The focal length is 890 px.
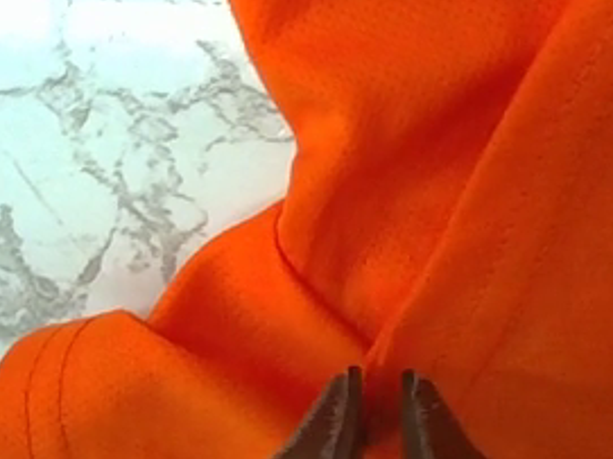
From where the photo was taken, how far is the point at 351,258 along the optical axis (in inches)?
5.98

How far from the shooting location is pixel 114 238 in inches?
6.80

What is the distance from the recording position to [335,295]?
0.507 ft

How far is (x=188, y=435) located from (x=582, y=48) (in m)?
0.093

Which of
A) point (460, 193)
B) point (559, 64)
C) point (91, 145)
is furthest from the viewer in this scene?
point (91, 145)

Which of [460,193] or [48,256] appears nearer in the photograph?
[460,193]

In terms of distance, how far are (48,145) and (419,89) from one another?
0.237 ft

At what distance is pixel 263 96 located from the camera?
156 mm

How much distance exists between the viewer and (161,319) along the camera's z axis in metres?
0.158

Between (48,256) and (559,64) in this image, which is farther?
(48,256)

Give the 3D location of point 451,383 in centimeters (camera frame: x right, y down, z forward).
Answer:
(2.5, 2.7, 15.1)

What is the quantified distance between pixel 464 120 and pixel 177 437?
0.075 m

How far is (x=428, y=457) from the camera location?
0.108 meters

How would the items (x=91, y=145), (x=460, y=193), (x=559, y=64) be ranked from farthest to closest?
(x=91, y=145), (x=460, y=193), (x=559, y=64)

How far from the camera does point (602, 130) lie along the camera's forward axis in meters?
0.131

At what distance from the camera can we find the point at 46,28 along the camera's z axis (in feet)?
0.525

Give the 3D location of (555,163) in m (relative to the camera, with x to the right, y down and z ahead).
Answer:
(0.038, -0.010, 0.133)

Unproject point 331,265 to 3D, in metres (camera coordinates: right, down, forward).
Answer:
(0.004, 0.006, 0.151)

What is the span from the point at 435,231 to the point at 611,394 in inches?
1.65

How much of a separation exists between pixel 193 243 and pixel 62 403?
38 millimetres

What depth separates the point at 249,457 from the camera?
0.159 meters

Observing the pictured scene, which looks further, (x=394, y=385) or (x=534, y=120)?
(x=394, y=385)
